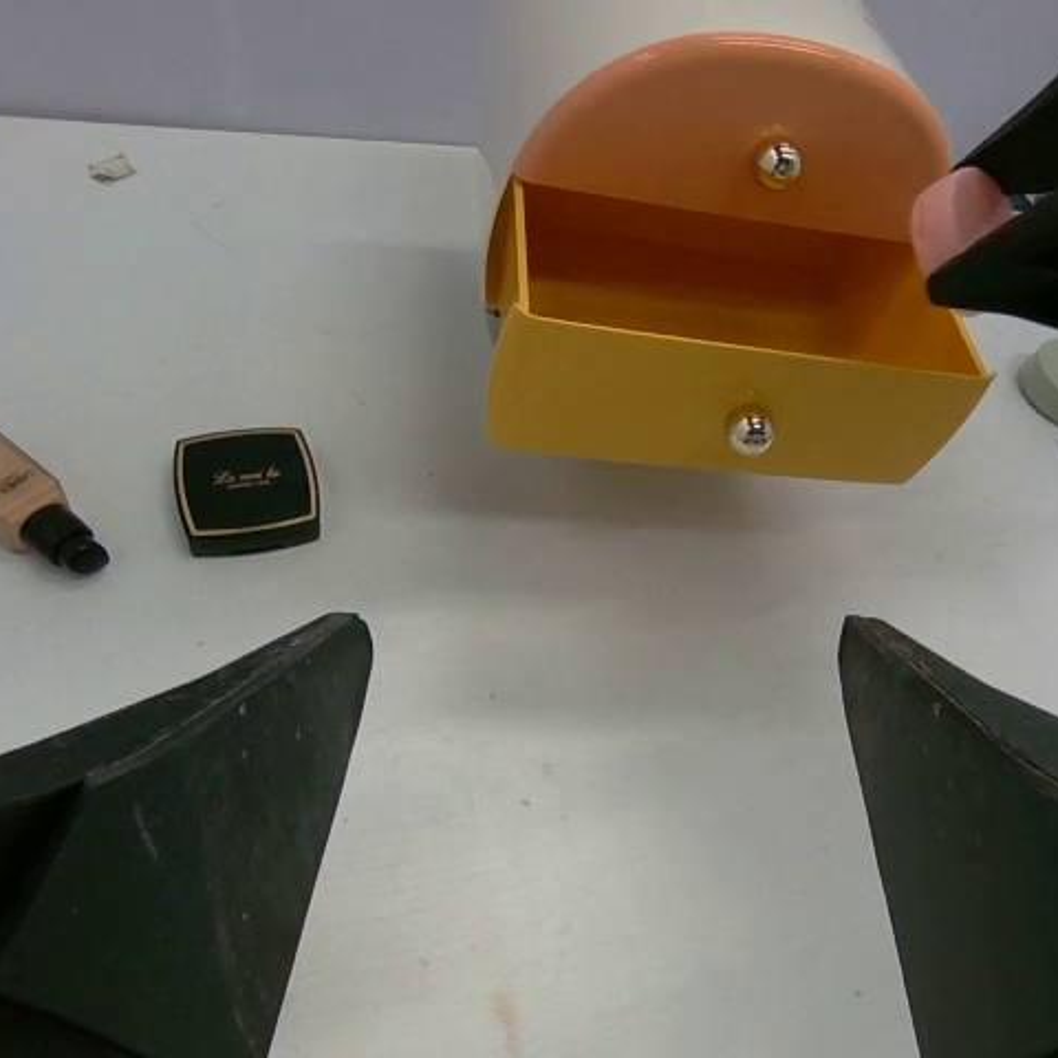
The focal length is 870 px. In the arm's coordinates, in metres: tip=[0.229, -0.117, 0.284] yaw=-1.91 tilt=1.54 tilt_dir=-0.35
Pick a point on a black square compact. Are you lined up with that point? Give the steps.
Black square compact: at (247, 488)
Spot straight below the gripper: (431, 958)
Error right in the picture ~ -0.125 m
Error up in the picture ~ 0.204 m
Picture right, in the arm's axes = (cos(yaw), sin(yaw)) = (cos(-1.91), sin(-1.91)) = (-0.333, -0.943)
Picture up, in the arm's axes = (-sin(yaw), cos(yaw)) = (0.943, -0.333)
Move = error right * picture right + error up * picture up = -0.125 * (-0.333, -0.943) + 0.204 * (0.943, -0.333) = (0.234, 0.050) m
New position = tip + move = (0.229, -0.117) + (0.234, 0.050) = (0.463, -0.067) m
Length of the move = sqrt(0.234**2 + 0.050**2) = 0.239 m
Lined up (within 0.02 m)? 0.239 >= 0.02, so no
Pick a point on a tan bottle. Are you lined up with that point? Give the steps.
Tan bottle: at (9, 490)
Spot straight below the gripper: (431, 958)
Error right in the picture ~ -0.219 m
Error up in the picture ~ 0.172 m
Picture right, in the arm's axes = (cos(yaw), sin(yaw)) = (cos(-1.91), sin(-1.91)) = (-0.333, -0.943)
Picture up, in the arm's axes = (-sin(yaw), cos(yaw)) = (0.943, -0.333)
Move = error right * picture right + error up * picture up = -0.219 * (-0.333, -0.943) + 0.172 * (0.943, -0.333) = (0.235, 0.149) m
New position = tip + move = (0.229, -0.117) + (0.235, 0.149) = (0.464, 0.032) m
Length of the move = sqrt(0.235**2 + 0.149**2) = 0.278 m
Lined up (within 0.02 m)? 0.278 >= 0.02, so no
